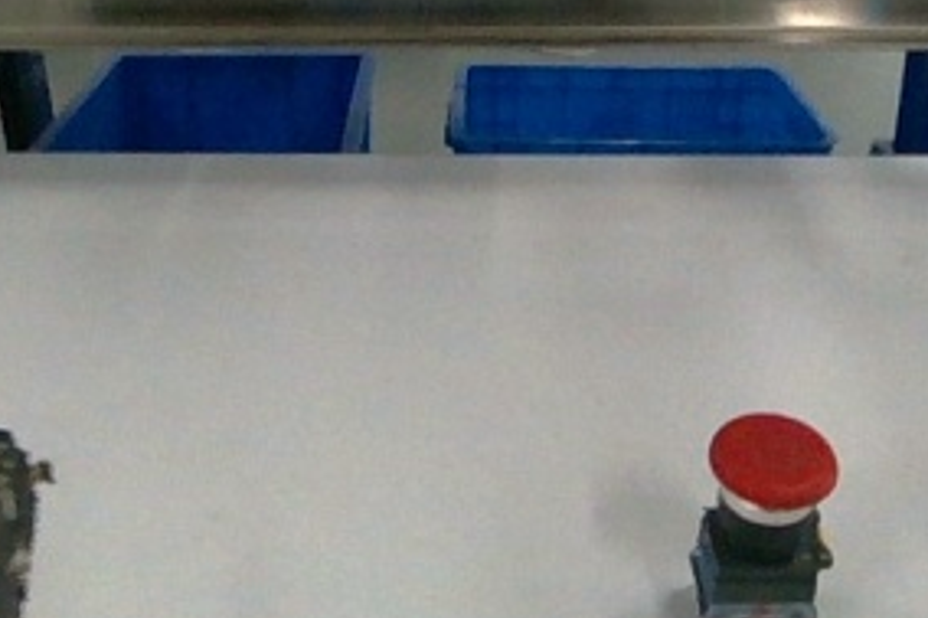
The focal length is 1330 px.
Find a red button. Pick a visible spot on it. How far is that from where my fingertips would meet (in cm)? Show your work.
Where the fingertips would meet: pixel (569, 466), depth ≈ 10.0 cm
Red button: pixel (769, 462), depth ≈ 39.0 cm
Ahead = object depth - fingertip depth = 39.0 - 10.0 = 29.0 cm
Right of the fingertips ≈ 8.4 cm
Down from the fingertips ≈ 6.5 cm
Straight-line distance = sqrt(ahead^2 + right^2 + down^2) = sqrt(29.0^2 + 8.4^2 + 6.5^2) = 30.9 cm
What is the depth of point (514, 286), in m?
0.61
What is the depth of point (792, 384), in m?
0.54
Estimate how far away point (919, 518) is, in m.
0.47
